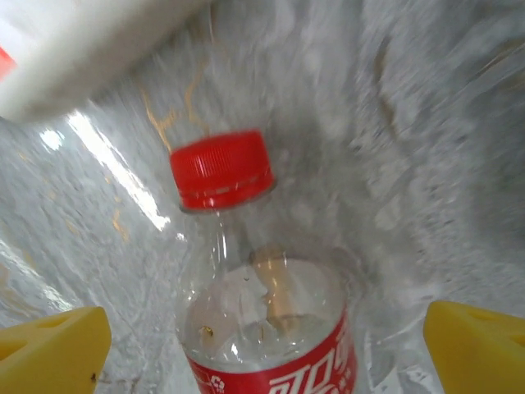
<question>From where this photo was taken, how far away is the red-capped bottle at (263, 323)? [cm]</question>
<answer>9.7</answer>
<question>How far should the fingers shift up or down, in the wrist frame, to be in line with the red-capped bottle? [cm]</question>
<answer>0.4 down</answer>
